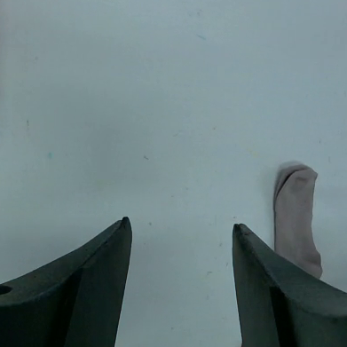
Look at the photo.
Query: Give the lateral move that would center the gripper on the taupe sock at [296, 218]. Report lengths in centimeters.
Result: right by 15.3 centimetres
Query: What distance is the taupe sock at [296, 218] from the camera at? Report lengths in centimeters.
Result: 51.6 centimetres
